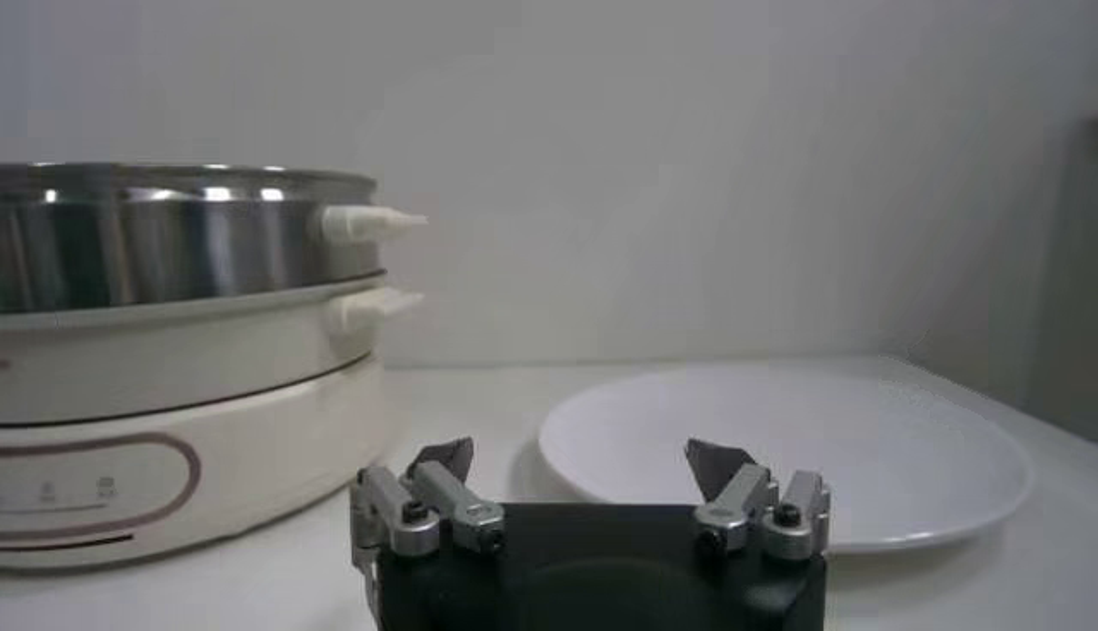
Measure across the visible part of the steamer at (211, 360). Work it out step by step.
Physical size ~ 21.4 cm
Edges: (211, 165), (211, 539)
Apparent size = 539 - 165 = 374 px
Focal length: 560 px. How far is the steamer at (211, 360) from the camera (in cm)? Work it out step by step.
Depth = focal length * physical size / apparent size = 560 * 21.4 / 374 = 32.0 cm
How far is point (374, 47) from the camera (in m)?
0.620
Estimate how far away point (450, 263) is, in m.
0.671
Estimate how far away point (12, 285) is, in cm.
27.6
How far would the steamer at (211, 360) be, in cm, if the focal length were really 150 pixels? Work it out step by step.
Depth = focal length * physical size / apparent size = 150 * 21.4 / 374 = 8.6 cm
